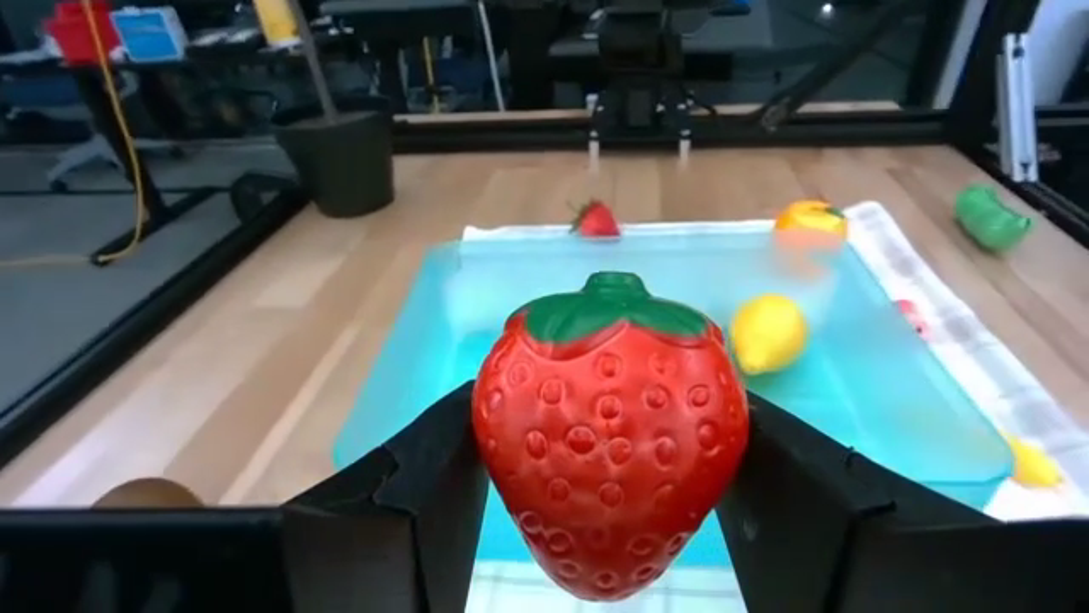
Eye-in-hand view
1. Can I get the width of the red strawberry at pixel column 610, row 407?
About 3.7 cm
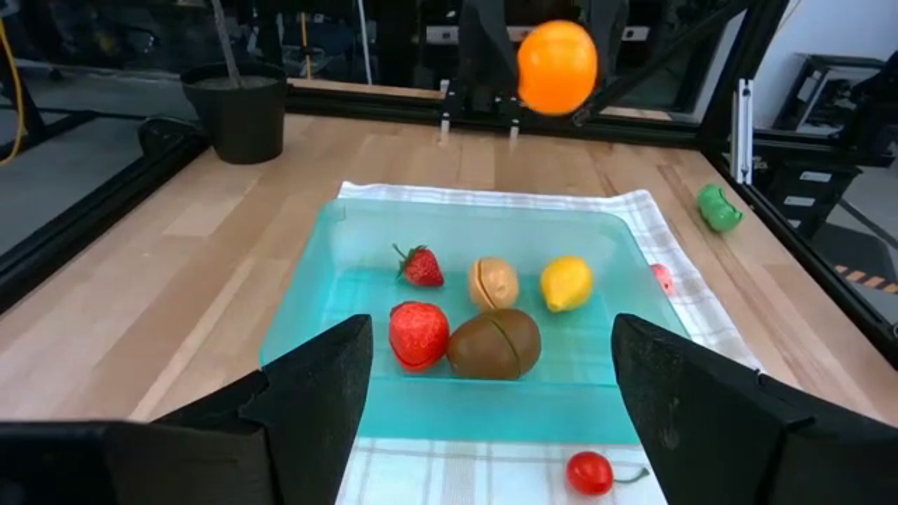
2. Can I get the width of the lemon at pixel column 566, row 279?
About 4.3 cm
